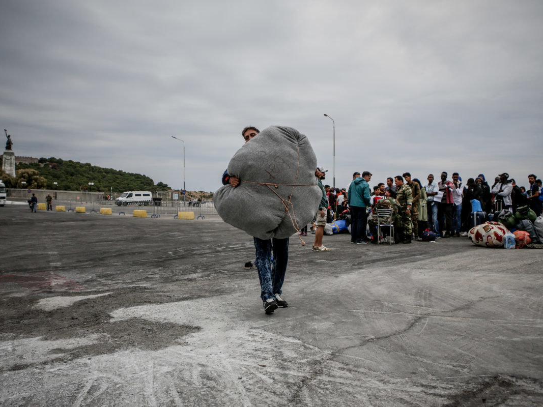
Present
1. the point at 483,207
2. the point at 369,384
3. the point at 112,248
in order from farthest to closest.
the point at 483,207 > the point at 112,248 > the point at 369,384

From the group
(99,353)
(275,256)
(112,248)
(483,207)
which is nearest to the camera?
(99,353)

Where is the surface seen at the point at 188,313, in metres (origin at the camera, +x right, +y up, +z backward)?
(-0.84, -1.11, -3.68)

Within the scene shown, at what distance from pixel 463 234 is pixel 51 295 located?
12257 millimetres

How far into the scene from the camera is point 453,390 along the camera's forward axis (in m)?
2.11

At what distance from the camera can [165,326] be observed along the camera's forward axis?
10.7 feet

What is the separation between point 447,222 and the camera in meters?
12.0

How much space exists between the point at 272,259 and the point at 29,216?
1067 inches

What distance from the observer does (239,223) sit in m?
3.60

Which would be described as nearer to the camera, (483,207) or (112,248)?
(112,248)

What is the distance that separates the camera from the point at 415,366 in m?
2.43

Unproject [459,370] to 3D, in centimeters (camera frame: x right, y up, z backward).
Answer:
(122, -108, -237)

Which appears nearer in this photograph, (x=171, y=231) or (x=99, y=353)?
(x=99, y=353)

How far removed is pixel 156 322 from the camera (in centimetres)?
338

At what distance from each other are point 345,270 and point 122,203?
5465 centimetres

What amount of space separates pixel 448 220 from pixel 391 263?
6573 mm

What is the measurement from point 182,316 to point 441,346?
7.56 ft

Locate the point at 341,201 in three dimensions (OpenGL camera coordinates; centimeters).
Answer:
(308, 10, -1598)

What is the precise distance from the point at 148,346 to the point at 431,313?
2637 mm

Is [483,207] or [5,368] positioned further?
[483,207]

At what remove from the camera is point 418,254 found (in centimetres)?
780

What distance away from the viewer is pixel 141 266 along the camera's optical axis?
686cm

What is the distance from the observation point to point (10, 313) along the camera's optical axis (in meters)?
3.79
